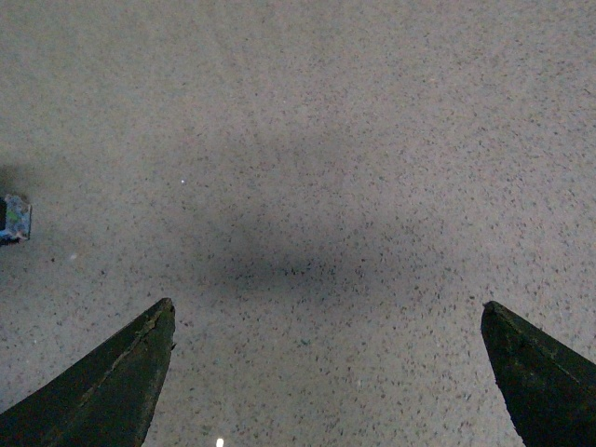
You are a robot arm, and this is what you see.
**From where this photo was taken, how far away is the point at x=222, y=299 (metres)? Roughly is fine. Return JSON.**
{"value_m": 0.26}

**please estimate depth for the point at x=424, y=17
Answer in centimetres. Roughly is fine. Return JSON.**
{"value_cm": 33}

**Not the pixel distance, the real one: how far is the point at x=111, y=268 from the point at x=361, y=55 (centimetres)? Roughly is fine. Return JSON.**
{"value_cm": 27}

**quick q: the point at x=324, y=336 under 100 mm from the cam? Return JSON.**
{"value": false}

